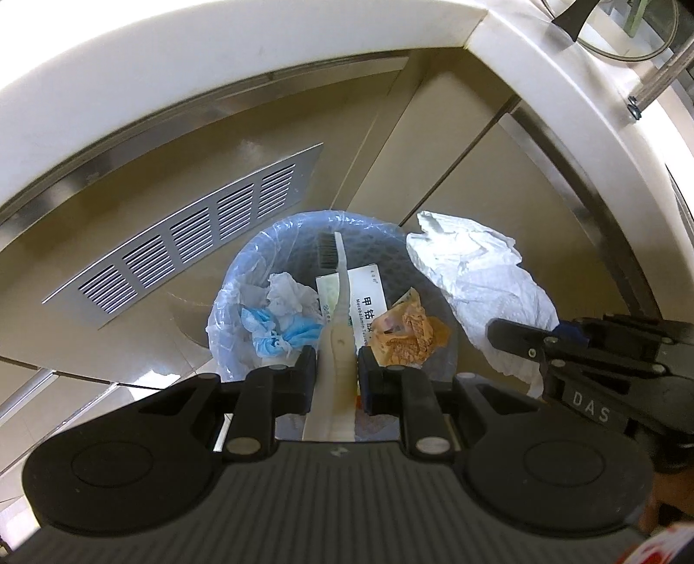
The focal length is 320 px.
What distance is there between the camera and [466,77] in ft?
0.680

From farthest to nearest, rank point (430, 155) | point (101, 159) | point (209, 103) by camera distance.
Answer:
point (430, 155) → point (209, 103) → point (101, 159)

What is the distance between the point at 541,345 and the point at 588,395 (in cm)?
4.8

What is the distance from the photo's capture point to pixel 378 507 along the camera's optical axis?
4.4 cm

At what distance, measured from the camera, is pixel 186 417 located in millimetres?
69

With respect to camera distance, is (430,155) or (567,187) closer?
(567,187)

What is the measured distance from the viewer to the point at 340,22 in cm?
10.3

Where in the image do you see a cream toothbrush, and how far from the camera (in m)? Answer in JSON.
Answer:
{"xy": [336, 343], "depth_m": 0.157}

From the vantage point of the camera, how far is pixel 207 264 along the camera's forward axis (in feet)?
0.906

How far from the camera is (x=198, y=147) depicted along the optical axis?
0.151m

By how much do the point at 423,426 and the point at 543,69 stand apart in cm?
21.0

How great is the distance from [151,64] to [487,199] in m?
0.268

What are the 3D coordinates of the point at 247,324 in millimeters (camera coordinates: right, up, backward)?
(-86, -45, -302)

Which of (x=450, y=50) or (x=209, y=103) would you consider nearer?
(x=209, y=103)

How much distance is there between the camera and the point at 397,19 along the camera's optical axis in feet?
0.388

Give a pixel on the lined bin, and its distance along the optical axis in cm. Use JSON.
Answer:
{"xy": [243, 278], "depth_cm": 29.1}

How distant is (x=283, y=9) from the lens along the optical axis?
3.26 inches

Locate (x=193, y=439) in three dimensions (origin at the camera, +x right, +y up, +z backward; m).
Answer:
(-0.032, -0.036, -0.060)

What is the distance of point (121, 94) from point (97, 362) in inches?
11.66
